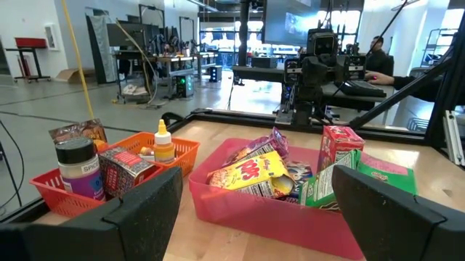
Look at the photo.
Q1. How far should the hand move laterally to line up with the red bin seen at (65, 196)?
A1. Left 9.3 in.

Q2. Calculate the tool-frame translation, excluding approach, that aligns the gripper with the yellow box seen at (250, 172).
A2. Right 0.5 in, then down 4.4 in.

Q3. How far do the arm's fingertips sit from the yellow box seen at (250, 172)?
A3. Roughly 9.1 in.

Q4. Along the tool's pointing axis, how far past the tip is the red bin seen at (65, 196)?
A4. Roughly 6.5 in.

